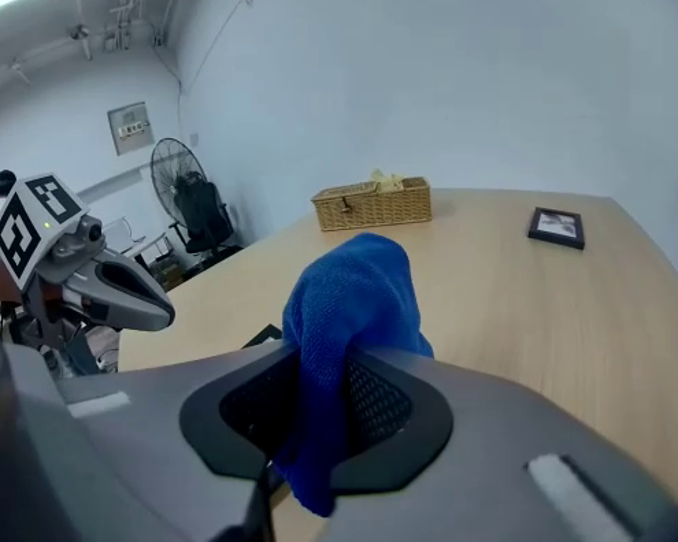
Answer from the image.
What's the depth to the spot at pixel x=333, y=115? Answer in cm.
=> 79.2 cm
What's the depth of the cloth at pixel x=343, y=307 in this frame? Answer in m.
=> 0.100 m
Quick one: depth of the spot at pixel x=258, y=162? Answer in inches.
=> 53.6 in
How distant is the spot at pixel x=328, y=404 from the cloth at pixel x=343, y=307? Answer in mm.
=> 50 mm
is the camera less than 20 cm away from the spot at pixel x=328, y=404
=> yes
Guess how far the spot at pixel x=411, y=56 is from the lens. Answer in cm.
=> 46.5 cm
